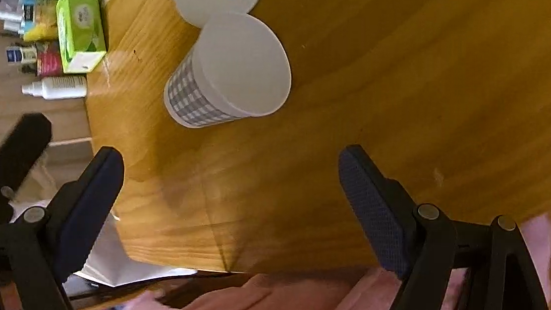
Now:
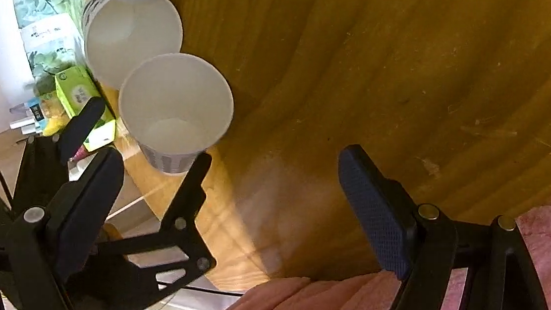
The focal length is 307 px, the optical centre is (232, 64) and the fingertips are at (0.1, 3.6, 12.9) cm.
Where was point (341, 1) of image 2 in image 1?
[425, 27]
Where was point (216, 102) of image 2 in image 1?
[272, 74]
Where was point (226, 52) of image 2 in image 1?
[297, 26]
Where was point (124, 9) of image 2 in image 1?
out of view
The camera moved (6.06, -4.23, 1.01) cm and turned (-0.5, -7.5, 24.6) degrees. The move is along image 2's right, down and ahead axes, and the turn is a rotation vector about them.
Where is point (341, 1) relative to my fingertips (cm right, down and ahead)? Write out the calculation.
Match in image 1: (425, 27)
Lens distortion: too large to triangulate
Estimated depth ~ 12.2 cm
Right of the camera ~ 4.6 cm
Down from the camera ~ -2.7 cm
Offset = (right, down, depth) - fingertips = (4.6, -2.7, 12.2) - (0.1, 3.6, 12.9) = (4.5, -6.3, -0.7) cm
Would the fingertips close on that exact spot? no
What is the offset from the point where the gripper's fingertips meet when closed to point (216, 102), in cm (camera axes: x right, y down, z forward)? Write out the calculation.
Match in image 1: (272, 74)
Lens distortion: small
Corrected for the turn = (272, 74) rotated by (0.5, 7.5, -24.6) degrees = (313, 45)
Disparity in x = 313 - 216 = 97 px
Pixels from centre = 313 - 232 = 81 px
Depth = (focal length * move right - pixels from centre * move ahead) / disparity = (307 * 6.06 - 81 * 1.01) / 97 = (1860.42 - 81.81) / 97 = 1778.61 / 97 = 18.3 cm
Right of the camera = (x - centre x) * depth / focal length = (216 - 232) * 18.3 / 307 = -1.0 cm
Down from the camera = (y - centre y) * depth / focal length = (102 - 64) * 18.3 / 307 = 2.3 cm
Offset = (right, down, depth) - fingertips = (-1.0, 2.3, 18.3) - (0.1, 3.6, 12.9) = (-1.1, -1.3, 5.4) cm
Would the fingertips close on that exact spot? no
